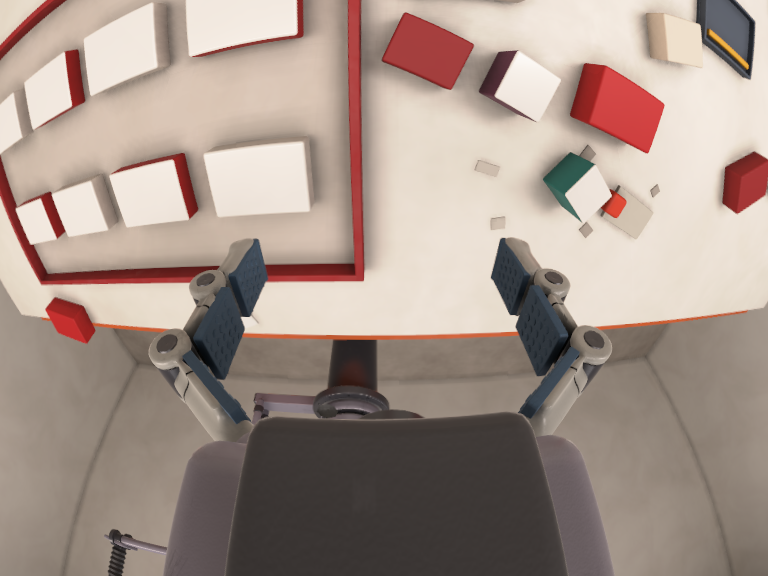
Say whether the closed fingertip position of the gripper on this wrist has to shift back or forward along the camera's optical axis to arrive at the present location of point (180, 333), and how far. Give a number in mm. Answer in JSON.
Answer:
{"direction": "back", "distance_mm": 55}

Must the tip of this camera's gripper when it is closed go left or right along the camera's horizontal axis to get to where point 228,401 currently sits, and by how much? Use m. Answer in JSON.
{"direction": "left", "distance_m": 0.037}

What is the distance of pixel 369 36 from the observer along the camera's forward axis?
270 mm

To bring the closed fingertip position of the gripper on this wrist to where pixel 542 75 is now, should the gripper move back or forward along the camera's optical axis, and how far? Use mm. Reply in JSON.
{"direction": "forward", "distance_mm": 105}

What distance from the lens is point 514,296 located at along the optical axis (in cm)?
12.1

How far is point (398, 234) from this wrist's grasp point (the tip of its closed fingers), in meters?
0.30

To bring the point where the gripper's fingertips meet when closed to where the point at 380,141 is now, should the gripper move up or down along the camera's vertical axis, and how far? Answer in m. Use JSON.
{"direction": "up", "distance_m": 0.162}

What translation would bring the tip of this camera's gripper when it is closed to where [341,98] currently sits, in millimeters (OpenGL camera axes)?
(-47, 201, -174)

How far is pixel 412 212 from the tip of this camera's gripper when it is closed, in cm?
29.1

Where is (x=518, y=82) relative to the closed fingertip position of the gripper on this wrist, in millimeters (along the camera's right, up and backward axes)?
(138, 194, -113)

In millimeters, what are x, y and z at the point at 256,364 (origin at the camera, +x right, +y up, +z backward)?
(-871, -523, -1996)

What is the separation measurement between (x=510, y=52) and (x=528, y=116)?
73mm

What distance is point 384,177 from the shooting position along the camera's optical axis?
38.2 cm

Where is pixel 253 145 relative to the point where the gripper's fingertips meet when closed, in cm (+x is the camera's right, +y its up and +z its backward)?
(-14.7, 14.9, -17.6)

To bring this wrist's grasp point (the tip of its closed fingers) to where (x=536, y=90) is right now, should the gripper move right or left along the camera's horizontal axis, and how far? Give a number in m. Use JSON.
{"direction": "right", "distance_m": 0.160}

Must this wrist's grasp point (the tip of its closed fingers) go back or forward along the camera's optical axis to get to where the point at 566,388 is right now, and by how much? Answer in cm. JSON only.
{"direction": "back", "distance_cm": 6.4}

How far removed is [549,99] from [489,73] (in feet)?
0.25

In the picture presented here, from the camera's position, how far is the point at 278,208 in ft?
1.20

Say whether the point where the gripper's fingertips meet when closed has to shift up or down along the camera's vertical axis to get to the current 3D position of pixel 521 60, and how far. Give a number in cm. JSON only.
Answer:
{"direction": "up", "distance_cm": 21.3}

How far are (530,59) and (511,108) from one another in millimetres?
63
